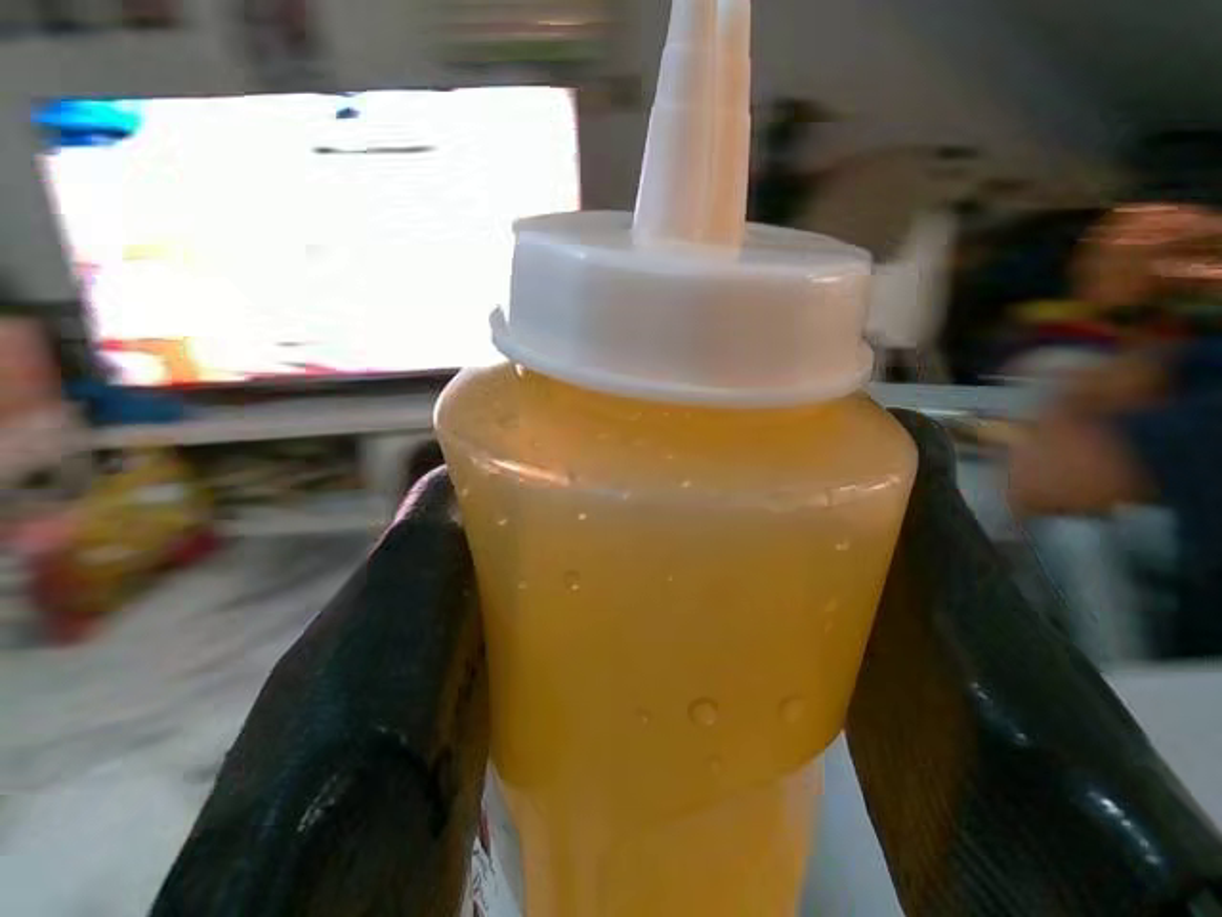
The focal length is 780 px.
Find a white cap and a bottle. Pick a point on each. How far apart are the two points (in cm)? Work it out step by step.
White cap: pixel (680, 304), depth ≈ 5.9 cm
Bottle: pixel (680, 476), depth ≈ 6.0 cm
Offset in the image plane ≈ 1.3 cm
Depth offset = 6.0 − 5.9 = 0.1 cm
Straight-line distance = √(offset in the image plane² + depth offset²) = √(1.3² + 0.1²) = 1.3 cm
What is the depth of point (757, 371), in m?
0.061
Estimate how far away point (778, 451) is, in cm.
6.2
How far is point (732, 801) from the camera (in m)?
0.075
